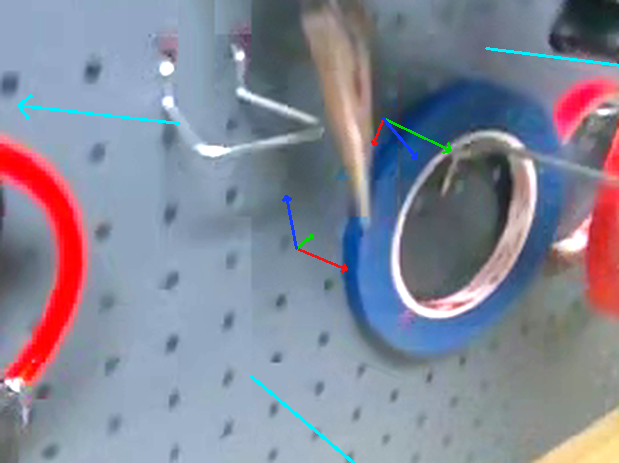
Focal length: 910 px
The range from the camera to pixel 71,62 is 24 cm.
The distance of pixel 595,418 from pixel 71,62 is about 44 cm.
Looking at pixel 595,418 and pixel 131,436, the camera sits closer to pixel 131,436.
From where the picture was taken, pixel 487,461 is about 49 cm away.
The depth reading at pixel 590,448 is 55 cm.
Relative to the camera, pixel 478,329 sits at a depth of 41 cm.
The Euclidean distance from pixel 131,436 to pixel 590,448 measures 34 cm.
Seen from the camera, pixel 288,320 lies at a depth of 34 cm.
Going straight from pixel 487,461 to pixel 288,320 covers 21 cm.
